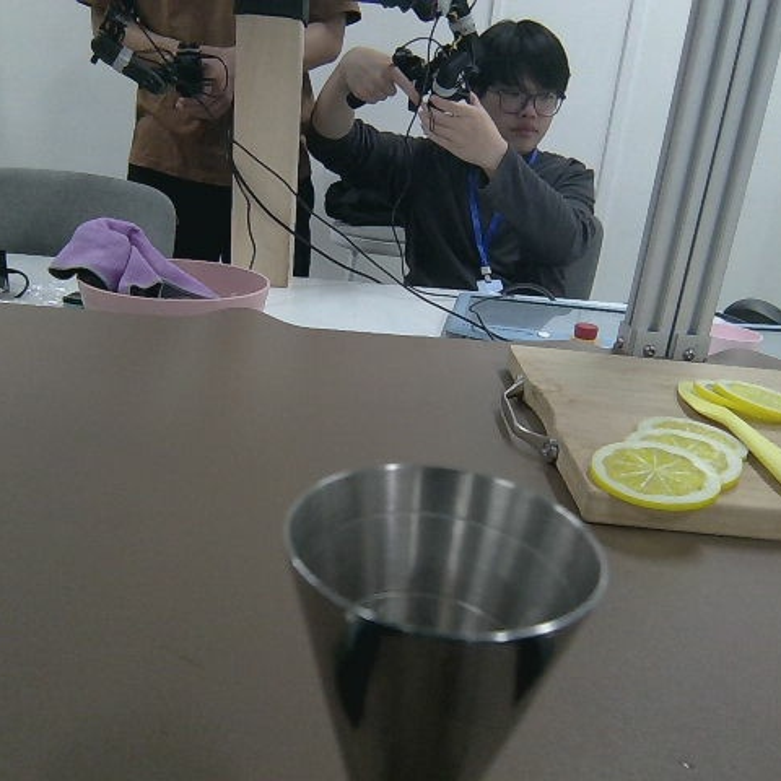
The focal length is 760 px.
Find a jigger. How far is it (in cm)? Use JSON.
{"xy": [446, 581], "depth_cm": 13.5}
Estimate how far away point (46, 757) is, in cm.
21.1
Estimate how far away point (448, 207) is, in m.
1.51
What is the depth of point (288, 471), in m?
0.39
